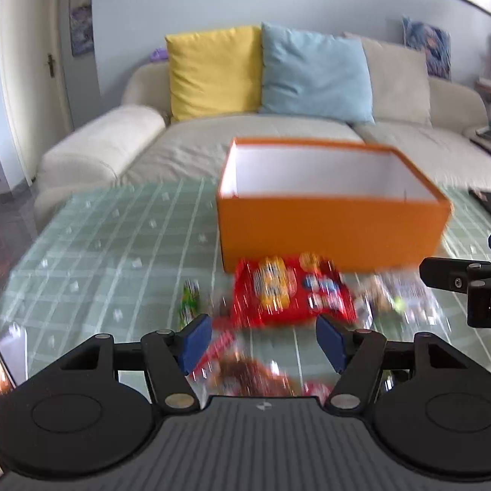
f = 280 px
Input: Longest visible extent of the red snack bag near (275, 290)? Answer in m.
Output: approx. 0.117 m
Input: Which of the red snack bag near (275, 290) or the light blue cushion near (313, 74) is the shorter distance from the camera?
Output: the red snack bag
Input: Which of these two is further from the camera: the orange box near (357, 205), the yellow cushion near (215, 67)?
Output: the yellow cushion
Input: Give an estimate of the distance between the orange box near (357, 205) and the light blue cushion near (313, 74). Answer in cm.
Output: approx. 85.2 cm
